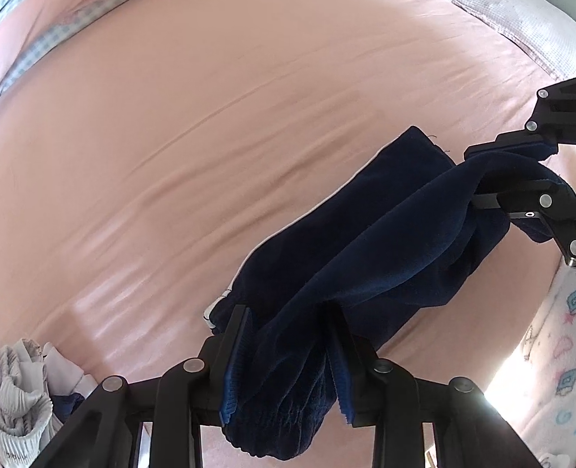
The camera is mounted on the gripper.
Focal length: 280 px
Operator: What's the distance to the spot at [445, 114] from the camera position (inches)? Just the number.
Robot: 9.3
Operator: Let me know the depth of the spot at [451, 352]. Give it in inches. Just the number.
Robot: 6.9
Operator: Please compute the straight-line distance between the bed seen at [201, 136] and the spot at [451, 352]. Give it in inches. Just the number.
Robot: 11.2
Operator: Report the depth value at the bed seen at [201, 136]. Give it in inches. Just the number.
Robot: 9.3
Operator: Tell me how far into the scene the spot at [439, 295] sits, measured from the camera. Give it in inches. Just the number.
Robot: 6.4
